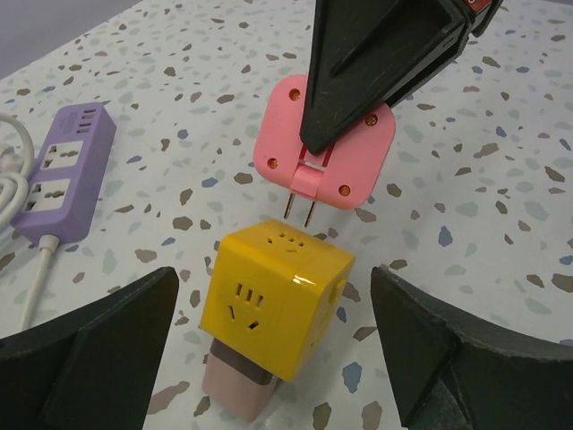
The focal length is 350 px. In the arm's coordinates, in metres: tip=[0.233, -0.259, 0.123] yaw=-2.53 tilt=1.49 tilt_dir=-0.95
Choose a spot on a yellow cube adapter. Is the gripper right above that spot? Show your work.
Yellow cube adapter: at (279, 278)
Where the gripper would land: (278, 296)
Offset right in the image ≈ 0.001 m
Offset up in the image ≈ 0.007 m
Image right, in the arm's axes = (cos(yaw), sin(yaw)) = (cos(-2.53), sin(-2.53)) = (-0.819, -0.574)
Image up, in the arm's axes = (-sin(yaw), cos(yaw)) = (0.574, -0.819)
Move = offset right × image right + offset up × image up = 0.001 × (-0.819, -0.574) + 0.007 × (0.574, -0.819) = (0.003, -0.006) m
Goal = tip + move = (0.233, -0.259) + (0.003, -0.006) = (0.236, -0.265) m
Length of the move = √(0.003² + (-0.006)²) = 0.007 m
Lined up (within 0.02 m)? 0.007 < 0.02, so yes
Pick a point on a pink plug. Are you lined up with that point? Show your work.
Pink plug: at (338, 178)
Where the gripper would land: (278, 296)
Offset right in the image ≈ 0.031 m
Offset up in the image ≈ 0.048 m
Image right, in the arm's axes = (cos(yaw), sin(yaw)) = (cos(-2.53), sin(-2.53)) = (-0.819, -0.574)
Image up, in the arm's axes = (-sin(yaw), cos(yaw)) = (0.574, -0.819)
Move = offset right × image right + offset up × image up = 0.031 × (-0.819, -0.574) + 0.048 × (0.574, -0.819) = (0.002, -0.057) m
Goal = tip + move = (0.233, -0.259) + (0.002, -0.057) = (0.235, -0.316) m
Length of the move = √(0.002² + (-0.057)²) = 0.057 m
Lined up (within 0.02 m)? 0.057 ≥ 0.02, so no
